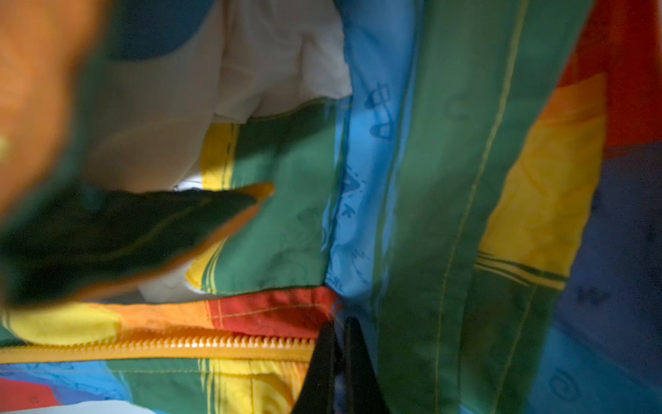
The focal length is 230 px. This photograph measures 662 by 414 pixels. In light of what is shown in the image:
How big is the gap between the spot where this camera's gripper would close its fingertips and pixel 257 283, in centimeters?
4.1

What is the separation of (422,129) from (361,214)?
1.45 inches

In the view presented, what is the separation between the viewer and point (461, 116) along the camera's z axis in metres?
0.07

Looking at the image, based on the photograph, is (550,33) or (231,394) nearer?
(550,33)

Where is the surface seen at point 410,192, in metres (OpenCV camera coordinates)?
(0.026, -0.003, 0.083)

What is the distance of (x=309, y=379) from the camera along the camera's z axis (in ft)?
0.21

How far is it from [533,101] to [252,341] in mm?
140

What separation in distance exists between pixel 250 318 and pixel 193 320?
3.4cm

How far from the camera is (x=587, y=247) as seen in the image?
7.3 cm

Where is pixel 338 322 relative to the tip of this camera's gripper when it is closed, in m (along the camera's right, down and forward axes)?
(0.001, -0.003, 0.003)

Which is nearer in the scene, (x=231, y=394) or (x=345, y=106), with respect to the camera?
(x=345, y=106)

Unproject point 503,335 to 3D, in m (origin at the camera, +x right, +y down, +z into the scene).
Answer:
(0.063, 0.048, 0.088)

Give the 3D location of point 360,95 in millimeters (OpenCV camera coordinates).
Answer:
(8, -35, 83)

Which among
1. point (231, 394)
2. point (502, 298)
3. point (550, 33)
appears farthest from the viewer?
point (231, 394)

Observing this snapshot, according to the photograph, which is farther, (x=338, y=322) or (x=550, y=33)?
(x=338, y=322)

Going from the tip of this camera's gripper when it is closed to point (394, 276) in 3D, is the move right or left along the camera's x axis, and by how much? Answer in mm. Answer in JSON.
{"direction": "right", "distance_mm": 23}

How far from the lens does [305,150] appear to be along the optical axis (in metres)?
0.09

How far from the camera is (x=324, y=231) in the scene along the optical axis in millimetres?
98

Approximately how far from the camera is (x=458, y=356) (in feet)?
0.30

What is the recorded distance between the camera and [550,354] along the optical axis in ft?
0.27

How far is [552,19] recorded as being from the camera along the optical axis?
2.44 inches

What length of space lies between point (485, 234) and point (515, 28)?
61 mm

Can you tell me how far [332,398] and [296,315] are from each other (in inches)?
1.85

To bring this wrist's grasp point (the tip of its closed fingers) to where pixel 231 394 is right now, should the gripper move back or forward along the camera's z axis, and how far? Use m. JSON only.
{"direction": "forward", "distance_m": 0.022}

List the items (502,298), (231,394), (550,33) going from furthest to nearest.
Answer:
(231,394)
(502,298)
(550,33)

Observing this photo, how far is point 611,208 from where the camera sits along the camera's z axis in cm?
6.7

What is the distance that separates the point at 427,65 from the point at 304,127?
46 mm
